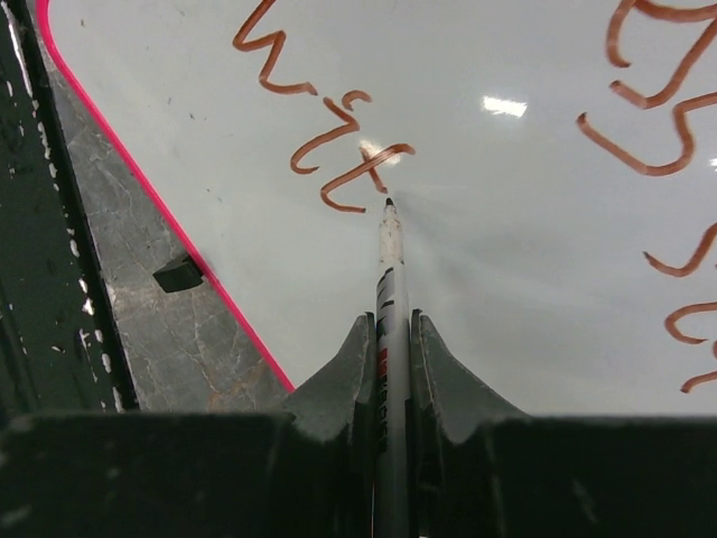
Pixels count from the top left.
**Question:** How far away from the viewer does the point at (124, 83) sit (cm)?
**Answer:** 22.0

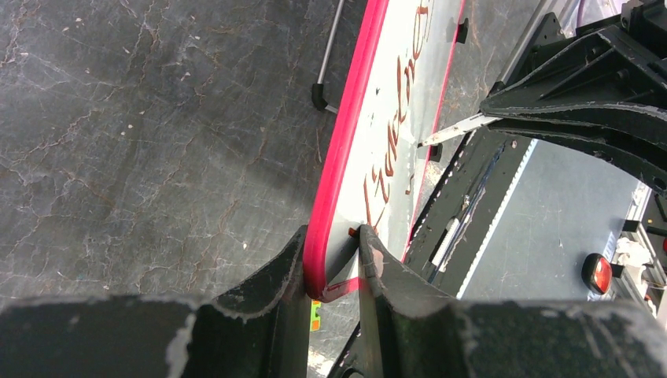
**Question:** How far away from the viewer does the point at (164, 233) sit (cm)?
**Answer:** 27.1

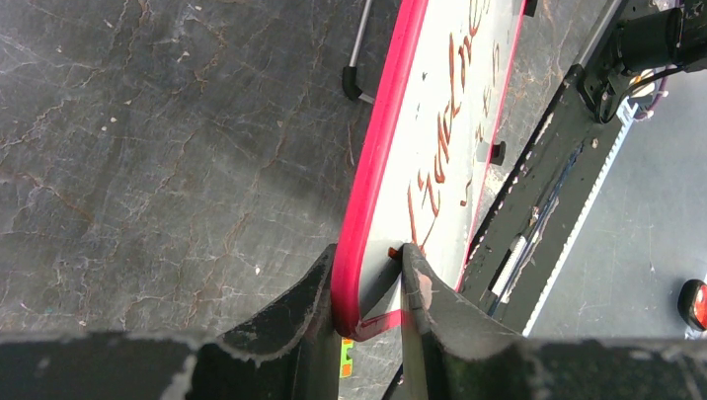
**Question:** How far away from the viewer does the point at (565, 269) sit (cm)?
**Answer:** 48.0

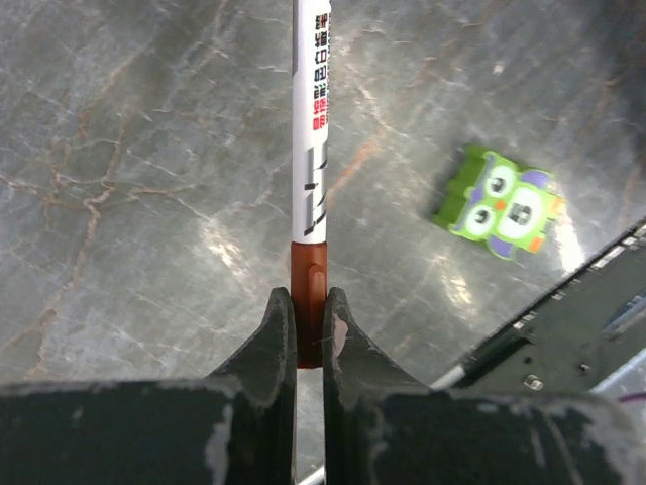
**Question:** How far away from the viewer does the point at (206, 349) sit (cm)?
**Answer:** 23.4

